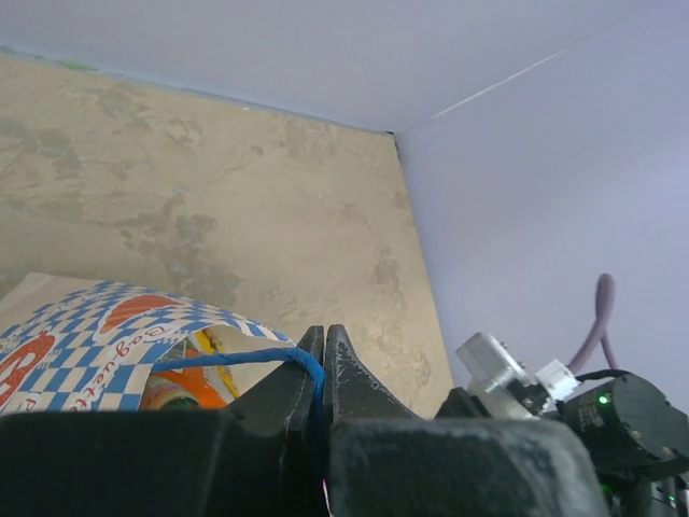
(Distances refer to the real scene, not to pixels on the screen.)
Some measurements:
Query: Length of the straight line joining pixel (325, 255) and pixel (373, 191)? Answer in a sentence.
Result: From pixel (325, 255) to pixel (373, 191) it is 21.7 centimeters.
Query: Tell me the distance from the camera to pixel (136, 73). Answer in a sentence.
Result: The camera is separated from pixel (136, 73) by 53.1 centimeters.
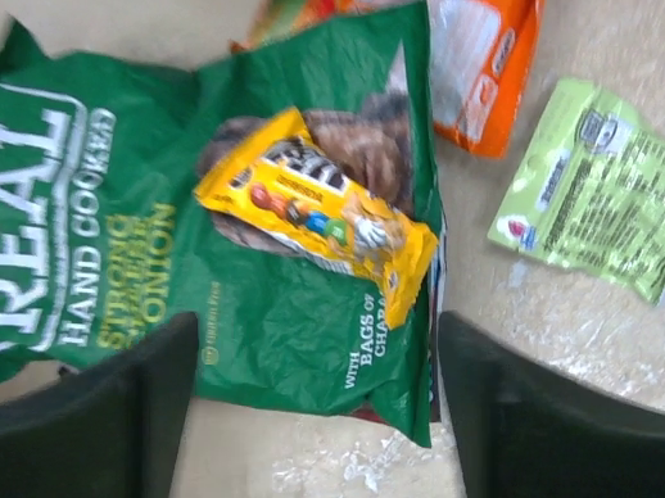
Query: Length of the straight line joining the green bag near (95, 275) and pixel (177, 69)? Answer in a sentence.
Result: From the green bag near (95, 275) to pixel (177, 69) it is 12.1 centimeters.
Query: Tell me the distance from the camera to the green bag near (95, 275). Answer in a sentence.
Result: The camera is separated from the green bag near (95, 275) by 24.6 centimeters.
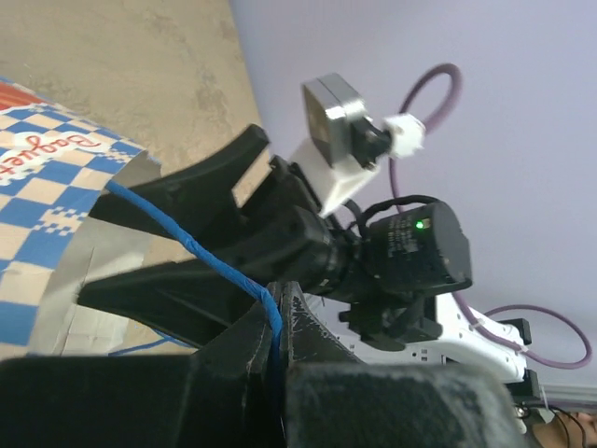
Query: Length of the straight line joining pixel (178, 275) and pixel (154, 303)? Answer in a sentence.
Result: From pixel (178, 275) to pixel (154, 303) it is 2.3 centimeters.
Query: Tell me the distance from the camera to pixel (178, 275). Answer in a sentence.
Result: The camera is separated from pixel (178, 275) by 17.8 centimeters.
